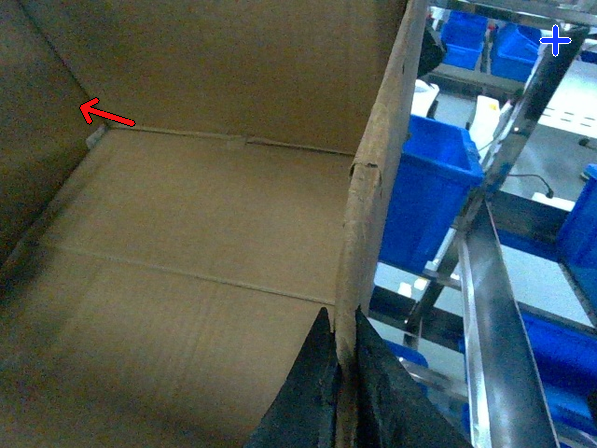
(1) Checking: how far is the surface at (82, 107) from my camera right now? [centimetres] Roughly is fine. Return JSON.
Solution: {"result_cm": 35}
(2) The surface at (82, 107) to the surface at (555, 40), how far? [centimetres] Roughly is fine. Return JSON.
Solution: {"result_cm": 67}
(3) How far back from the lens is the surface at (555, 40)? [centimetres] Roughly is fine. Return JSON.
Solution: {"result_cm": 58}
